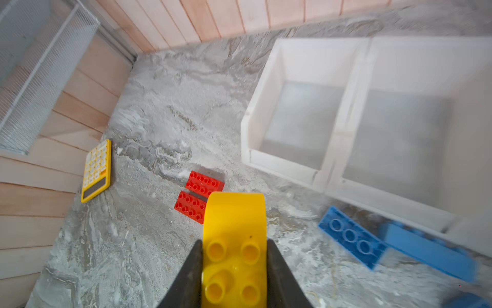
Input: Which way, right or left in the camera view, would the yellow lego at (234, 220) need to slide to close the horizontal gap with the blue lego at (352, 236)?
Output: right
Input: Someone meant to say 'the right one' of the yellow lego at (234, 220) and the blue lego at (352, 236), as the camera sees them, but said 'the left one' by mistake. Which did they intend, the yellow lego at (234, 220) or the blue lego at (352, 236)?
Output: the blue lego
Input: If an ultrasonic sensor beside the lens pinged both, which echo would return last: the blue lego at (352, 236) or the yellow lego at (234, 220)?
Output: the blue lego
